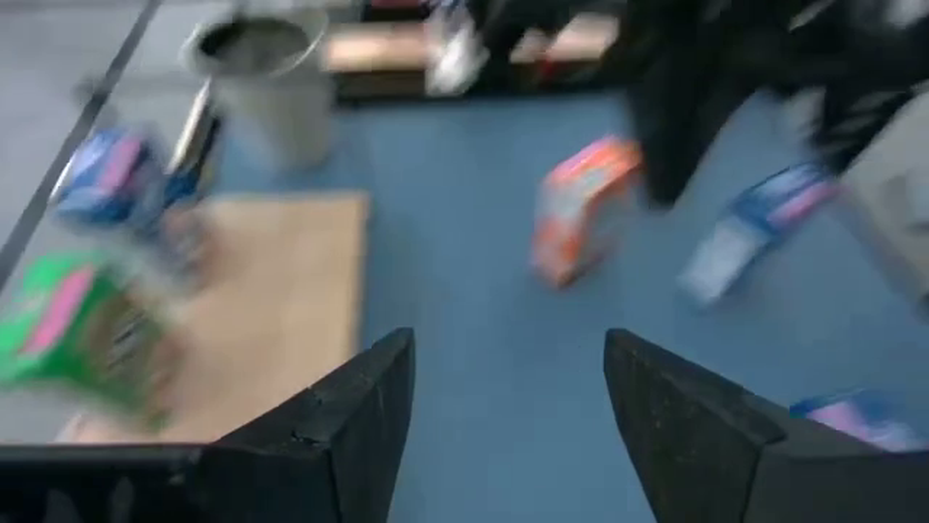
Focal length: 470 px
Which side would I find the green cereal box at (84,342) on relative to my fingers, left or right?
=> left
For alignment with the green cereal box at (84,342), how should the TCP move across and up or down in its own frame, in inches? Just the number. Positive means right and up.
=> -9.2, -3.1
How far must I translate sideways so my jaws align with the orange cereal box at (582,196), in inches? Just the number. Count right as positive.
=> +3.0
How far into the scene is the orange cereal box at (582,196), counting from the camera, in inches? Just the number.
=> 14.3
